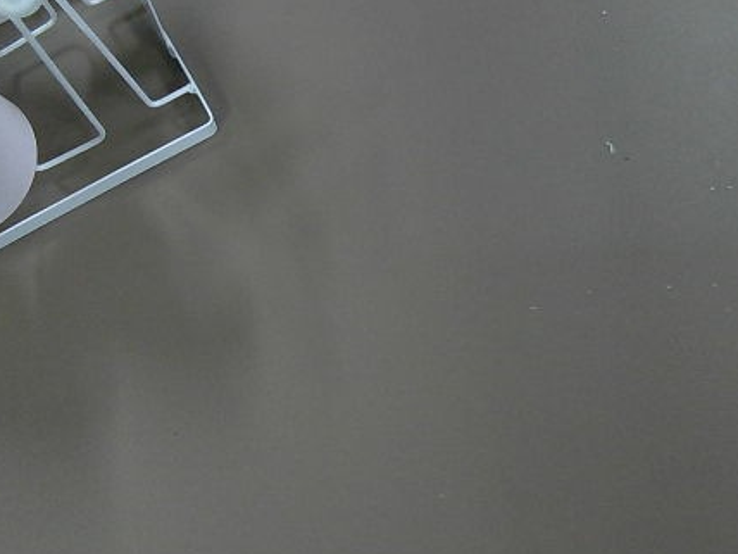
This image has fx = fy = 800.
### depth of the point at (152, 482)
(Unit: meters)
0.408 m

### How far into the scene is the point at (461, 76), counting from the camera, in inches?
18.3 in

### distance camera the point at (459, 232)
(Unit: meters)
0.442 m

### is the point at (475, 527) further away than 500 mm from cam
no

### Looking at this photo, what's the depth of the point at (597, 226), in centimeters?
44.5 cm

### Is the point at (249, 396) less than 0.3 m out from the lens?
no

